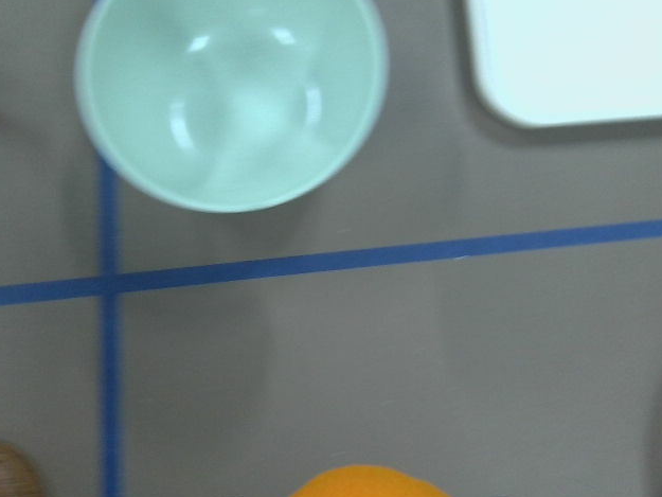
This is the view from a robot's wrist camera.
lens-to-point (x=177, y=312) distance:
255 mm
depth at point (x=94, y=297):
253 mm
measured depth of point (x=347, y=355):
260 mm
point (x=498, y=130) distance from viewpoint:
285 mm
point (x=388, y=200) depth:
275 mm
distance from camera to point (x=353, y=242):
269 mm
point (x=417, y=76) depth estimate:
285 mm
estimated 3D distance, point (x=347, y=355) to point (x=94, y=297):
135 mm
